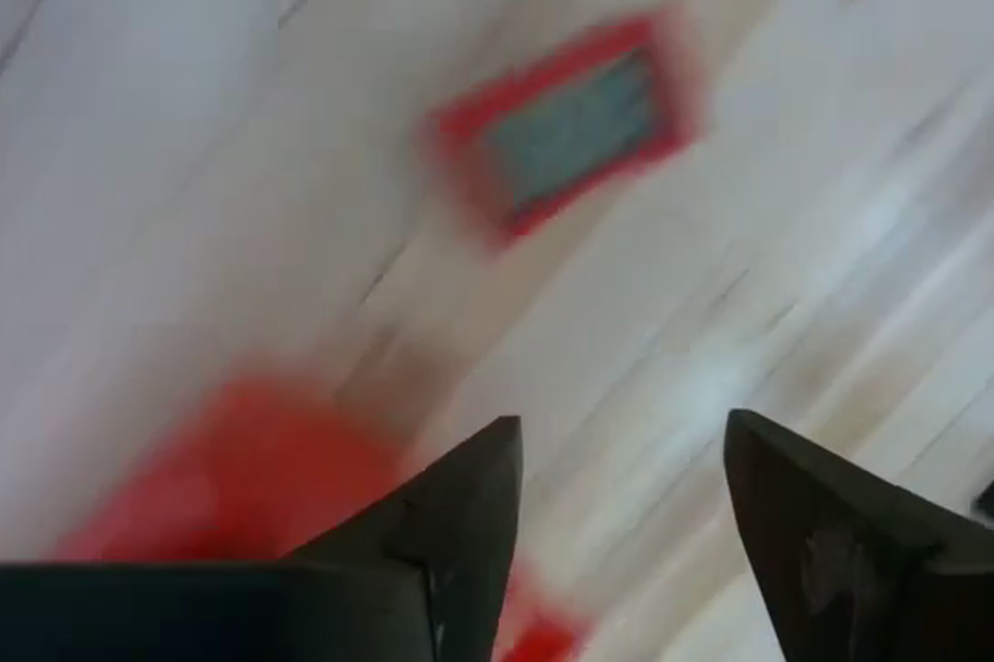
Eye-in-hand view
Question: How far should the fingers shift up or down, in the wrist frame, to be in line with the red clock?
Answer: 5.5 centimeters up

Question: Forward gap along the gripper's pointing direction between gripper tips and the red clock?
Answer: 5.8 centimeters

